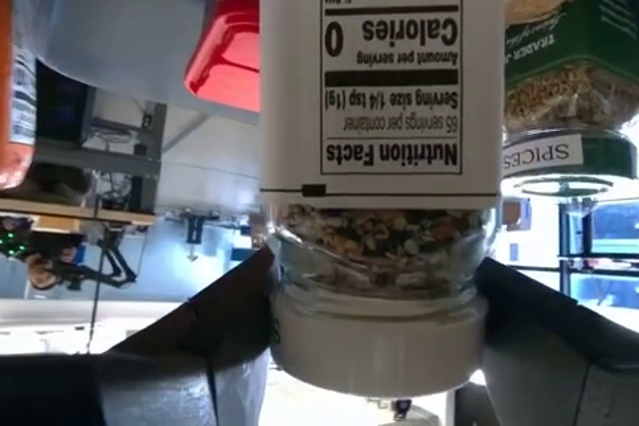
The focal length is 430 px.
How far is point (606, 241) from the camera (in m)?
3.36
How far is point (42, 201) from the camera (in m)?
2.35
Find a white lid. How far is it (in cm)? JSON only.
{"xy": [384, 355], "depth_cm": 7.4}
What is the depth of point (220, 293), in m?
0.08
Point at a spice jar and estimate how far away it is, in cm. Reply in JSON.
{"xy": [381, 123], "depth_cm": 7.5}
